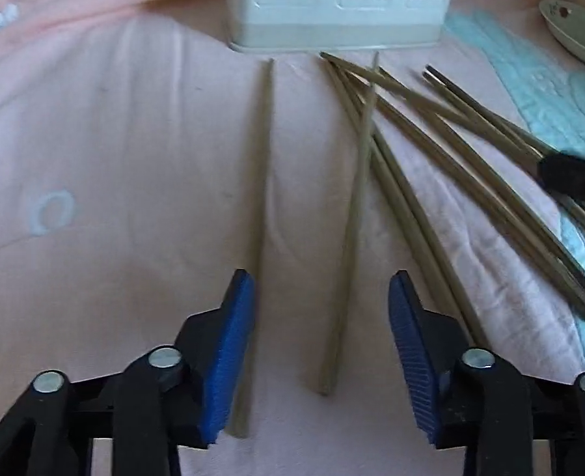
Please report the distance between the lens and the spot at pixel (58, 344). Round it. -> about 14 centimetres
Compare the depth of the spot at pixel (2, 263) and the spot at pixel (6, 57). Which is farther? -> the spot at pixel (6, 57)
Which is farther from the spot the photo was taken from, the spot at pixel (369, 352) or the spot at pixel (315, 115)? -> the spot at pixel (315, 115)
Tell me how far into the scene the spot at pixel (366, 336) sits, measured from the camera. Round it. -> about 16 centimetres
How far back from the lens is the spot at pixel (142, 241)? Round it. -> about 18 centimetres
